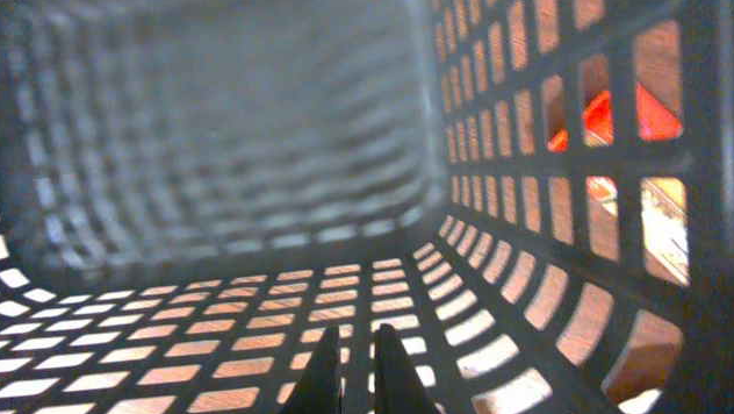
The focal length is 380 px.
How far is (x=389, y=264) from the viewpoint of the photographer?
282 millimetres

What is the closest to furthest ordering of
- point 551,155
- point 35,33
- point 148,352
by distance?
1. point 551,155
2. point 148,352
3. point 35,33

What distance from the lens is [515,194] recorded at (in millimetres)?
172

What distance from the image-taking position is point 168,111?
299 millimetres

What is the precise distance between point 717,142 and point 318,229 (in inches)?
10.04

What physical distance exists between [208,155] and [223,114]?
0.114 ft

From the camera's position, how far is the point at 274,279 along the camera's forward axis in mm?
280

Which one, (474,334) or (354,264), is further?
(354,264)

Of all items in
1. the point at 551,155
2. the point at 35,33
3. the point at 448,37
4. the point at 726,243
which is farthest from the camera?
the point at 35,33

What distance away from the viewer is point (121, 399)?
0.156 meters

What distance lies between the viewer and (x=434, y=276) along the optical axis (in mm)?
228

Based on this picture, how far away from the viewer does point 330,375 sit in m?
0.070

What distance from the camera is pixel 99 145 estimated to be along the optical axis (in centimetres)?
30.3

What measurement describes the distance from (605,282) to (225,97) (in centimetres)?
28.2

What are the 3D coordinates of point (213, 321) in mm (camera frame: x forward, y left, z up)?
(221, 91, -67)

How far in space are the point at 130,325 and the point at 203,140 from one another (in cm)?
14.6

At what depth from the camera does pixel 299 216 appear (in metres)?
0.304

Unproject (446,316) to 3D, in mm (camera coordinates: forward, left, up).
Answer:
(181, -38, -52)

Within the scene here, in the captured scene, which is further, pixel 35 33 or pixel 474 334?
pixel 35 33

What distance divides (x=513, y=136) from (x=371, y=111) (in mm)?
147

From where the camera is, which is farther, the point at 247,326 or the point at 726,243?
the point at 247,326

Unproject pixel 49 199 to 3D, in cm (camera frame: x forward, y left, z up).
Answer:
(30.9, 26.5, 0.6)

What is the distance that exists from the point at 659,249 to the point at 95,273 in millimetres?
464
